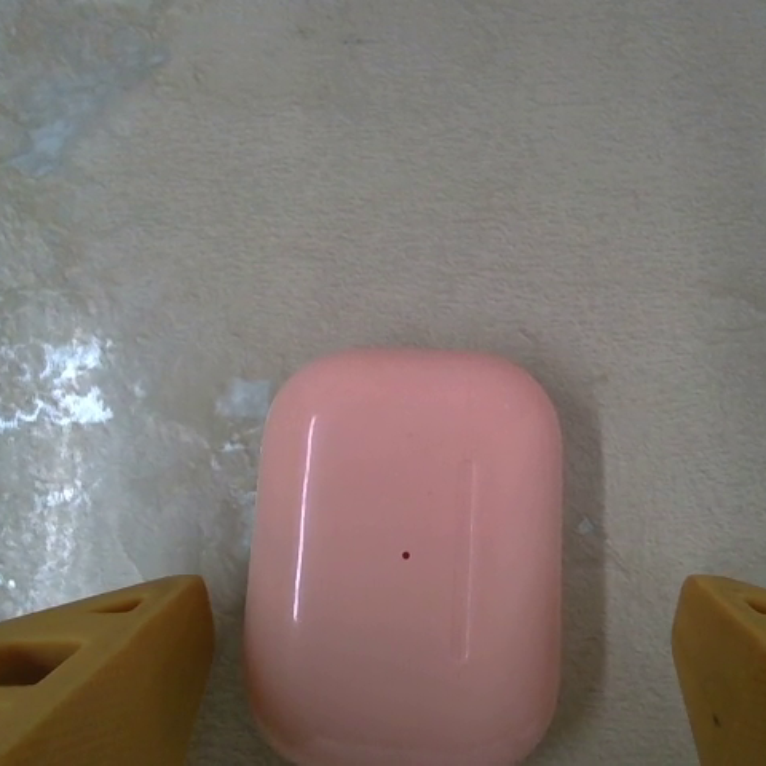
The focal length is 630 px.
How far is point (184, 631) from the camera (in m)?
0.086
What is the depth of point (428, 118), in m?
0.120
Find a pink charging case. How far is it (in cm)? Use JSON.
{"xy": [401, 629], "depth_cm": 8.1}
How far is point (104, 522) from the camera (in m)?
0.104
